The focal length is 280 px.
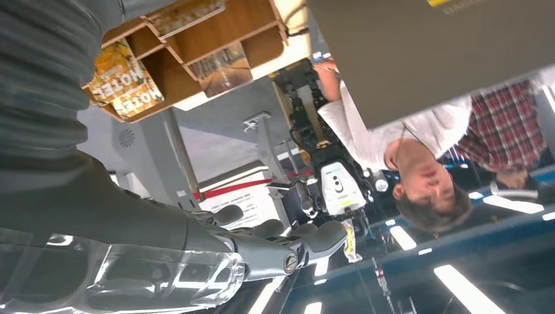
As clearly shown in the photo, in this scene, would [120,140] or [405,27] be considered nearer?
[405,27]

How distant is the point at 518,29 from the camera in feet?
1.047

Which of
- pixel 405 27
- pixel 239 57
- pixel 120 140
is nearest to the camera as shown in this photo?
pixel 239 57

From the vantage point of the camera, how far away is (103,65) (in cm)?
25.0

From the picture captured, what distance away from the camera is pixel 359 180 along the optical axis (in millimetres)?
2171

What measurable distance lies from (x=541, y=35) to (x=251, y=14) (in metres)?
0.319

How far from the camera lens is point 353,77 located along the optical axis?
35.6cm

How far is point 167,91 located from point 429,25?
329 mm

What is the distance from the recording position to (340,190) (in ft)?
6.890

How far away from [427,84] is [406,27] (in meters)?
0.093

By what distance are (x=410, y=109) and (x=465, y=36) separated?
119 mm

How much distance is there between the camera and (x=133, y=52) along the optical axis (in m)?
0.248

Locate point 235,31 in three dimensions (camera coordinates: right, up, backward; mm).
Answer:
(-38, 119, -258)

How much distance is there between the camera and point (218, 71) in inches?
11.13

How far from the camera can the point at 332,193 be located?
2.113 metres

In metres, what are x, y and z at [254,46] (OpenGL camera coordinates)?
(-0.022, 0.117, -0.288)

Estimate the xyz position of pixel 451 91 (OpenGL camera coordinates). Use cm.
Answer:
(19.6, 7.8, -31.3)

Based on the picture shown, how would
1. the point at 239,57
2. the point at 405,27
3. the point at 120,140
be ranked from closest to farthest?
the point at 239,57 → the point at 405,27 → the point at 120,140

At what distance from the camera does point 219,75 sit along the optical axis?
28.4 centimetres

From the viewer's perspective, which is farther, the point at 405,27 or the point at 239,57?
the point at 405,27

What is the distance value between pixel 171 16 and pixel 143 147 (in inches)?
50.04

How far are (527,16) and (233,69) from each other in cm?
34.2
